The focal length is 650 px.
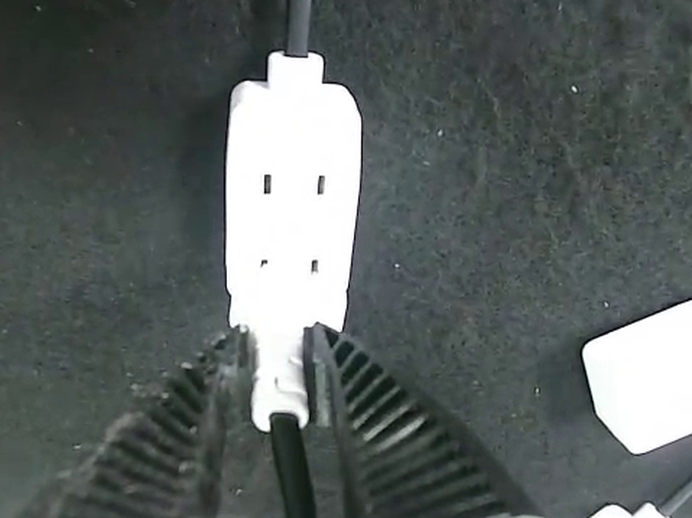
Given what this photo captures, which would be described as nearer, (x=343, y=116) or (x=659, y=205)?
(x=343, y=116)

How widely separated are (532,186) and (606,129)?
0.071ft

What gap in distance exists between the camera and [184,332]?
0.573 ft

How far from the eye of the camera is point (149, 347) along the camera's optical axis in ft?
0.577

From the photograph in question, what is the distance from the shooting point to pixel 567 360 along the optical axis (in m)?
0.190

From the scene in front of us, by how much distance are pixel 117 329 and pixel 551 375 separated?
4.82 inches

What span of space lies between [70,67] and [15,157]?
0.085 feet

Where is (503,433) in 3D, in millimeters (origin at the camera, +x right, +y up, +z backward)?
(48, -53, -200)

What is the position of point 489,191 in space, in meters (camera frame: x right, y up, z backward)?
(0.036, 0.017, -0.166)

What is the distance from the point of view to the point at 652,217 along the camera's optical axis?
17.3cm

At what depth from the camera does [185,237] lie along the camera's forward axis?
163 mm

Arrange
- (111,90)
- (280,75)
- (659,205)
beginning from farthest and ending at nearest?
1. (659,205)
2. (111,90)
3. (280,75)

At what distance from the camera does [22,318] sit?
0.168 metres

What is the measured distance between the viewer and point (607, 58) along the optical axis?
0.507 feet

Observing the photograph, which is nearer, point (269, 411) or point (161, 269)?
point (269, 411)

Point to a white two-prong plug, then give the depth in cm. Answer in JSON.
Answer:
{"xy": [278, 383], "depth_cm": 12.9}

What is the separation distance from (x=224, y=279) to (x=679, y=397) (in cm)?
12.2

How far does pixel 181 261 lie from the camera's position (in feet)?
0.544
